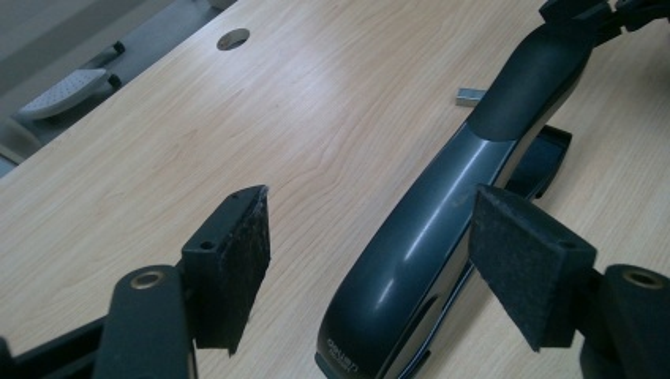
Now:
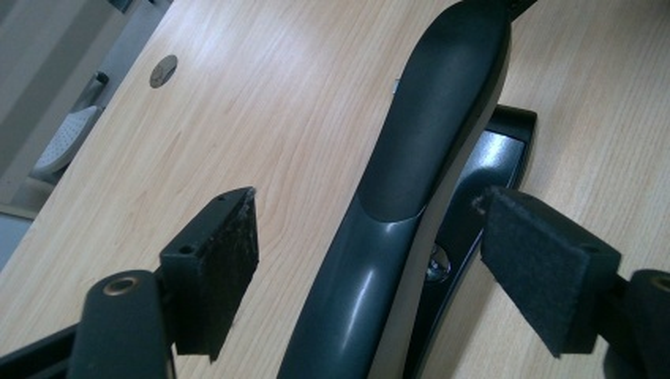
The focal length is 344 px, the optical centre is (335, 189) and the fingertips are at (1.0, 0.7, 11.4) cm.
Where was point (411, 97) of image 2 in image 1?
[515, 69]
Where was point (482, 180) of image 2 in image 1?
[525, 175]
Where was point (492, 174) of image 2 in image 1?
[533, 171]
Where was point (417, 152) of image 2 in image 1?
[521, 98]
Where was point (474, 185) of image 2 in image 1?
[518, 175]
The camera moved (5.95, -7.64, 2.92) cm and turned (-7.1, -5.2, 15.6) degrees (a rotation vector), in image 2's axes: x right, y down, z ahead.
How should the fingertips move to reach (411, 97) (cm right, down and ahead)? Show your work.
Same point in image 1: (515, 69)
Lens distortion: small
With the camera's turn undone = (515, 69) rotated by (7.1, 5.2, -15.6) degrees = (519, -44)
Parallax in y = -44 - 97 = -141 px
Pixels from centre = -44 - 189 = -233 px
Depth = (focal length * move down - pixels from centre * move ahead) / parallax = (344 * (-7.64) - (-233) * 2.92) / (-141) = (-2628.16 - (-680.36)) / (-141) = -1947.8 / (-141) = 13.8 cm
Right of the camera = (x - centre x) * depth / focal length = (411 - 335) * 13.8 / 344 = 3.0 cm
Down from the camera = (y - centre y) * depth / focal length = (97 - 189) * 13.8 / 344 = -3.7 cm
From the fingertips = (right, down, depth) - fingertips = (3.0, -3.7, 13.8) - (1.0, 0.7, 11.4) = (2.0, -4.4, 2.4) cm
Between the fingers? no
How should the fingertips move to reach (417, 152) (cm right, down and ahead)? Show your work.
Same point in image 1: (521, 98)
Lens distortion: small
With the camera's turn undone = (521, 98) rotated by (7.1, 5.2, -15.6) degrees = (533, -13)
Parallax in y = -13 - 152 = -165 px
Pixels from centre = -13 - 189 = -202 px
Depth = (focal length * move down - pixels from centre * move ahead) / parallax = (344 * (-7.64) - (-202) * 2.92) / (-165) = (-2628.16 - (-589.84)) / (-165) = -2038.32 / (-165) = 12.4 cm
Right of the camera = (x - centre x) * depth / focal length = (417 - 335) * 12.4 / 344 = 3.0 cm
Down from the camera = (y - centre y) * depth / focal length = (152 - 189) * 12.4 / 344 = -1.3 cm
From the fingertips = (right, down, depth) - fingertips = (3.0, -1.3, 12.4) - (1.0, 0.7, 11.4) = (2.0, -2.0, 1.0) cm
Between the fingers? no
